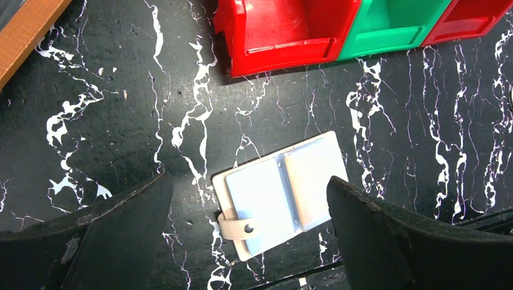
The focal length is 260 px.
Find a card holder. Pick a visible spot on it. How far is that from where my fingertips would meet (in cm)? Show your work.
Where the fingertips would meet: at (247, 178), depth: about 14.9 cm
Card holder: at (271, 190), depth: about 29.2 cm
Forward = object depth - fingertip depth = 29.2 - 14.9 = 14.3 cm
Right of the fingertips: about 2.5 cm
Down from the fingertips: about 3.0 cm
Distance = sqrt(forward^2 + right^2 + down^2) = sqrt(14.3^2 + 2.5^2 + 3.0^2) = 14.8 cm
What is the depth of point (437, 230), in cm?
7.2
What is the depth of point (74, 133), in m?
0.239
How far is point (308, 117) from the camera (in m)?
0.311
